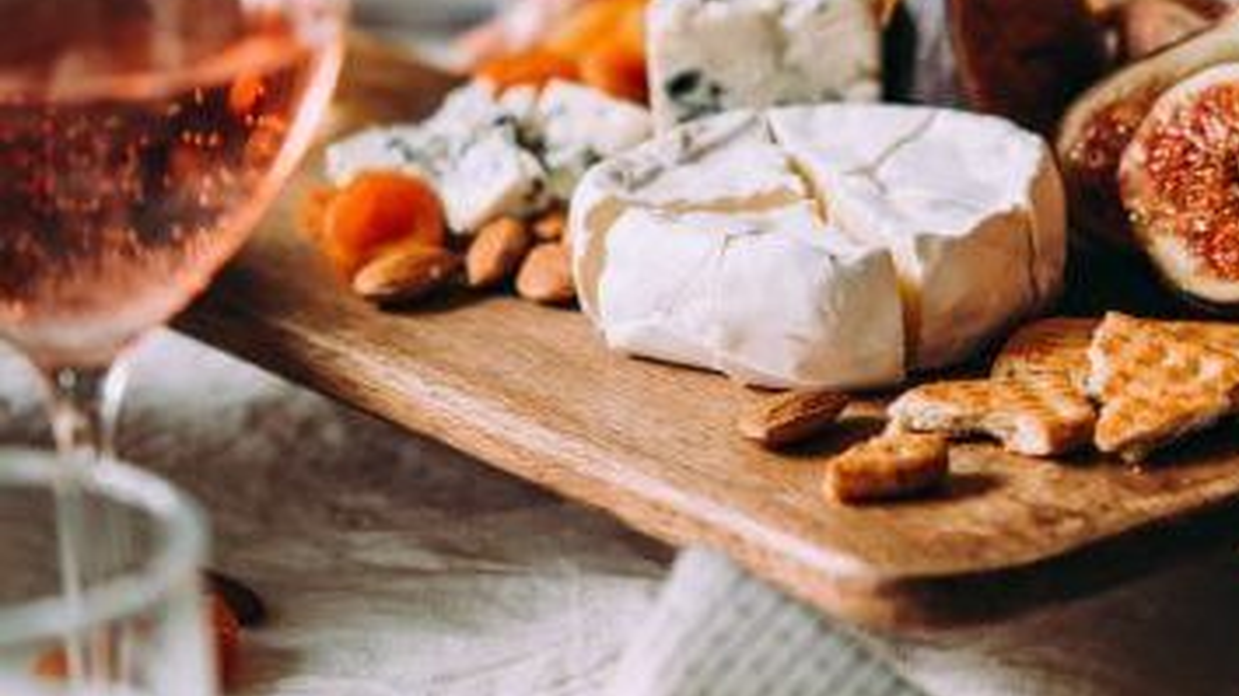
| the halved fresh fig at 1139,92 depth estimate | 873 mm. |
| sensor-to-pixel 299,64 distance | 685 mm. |
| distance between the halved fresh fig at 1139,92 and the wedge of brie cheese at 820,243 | 105 mm. |
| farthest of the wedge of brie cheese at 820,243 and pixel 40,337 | The wedge of brie cheese at 820,243. |
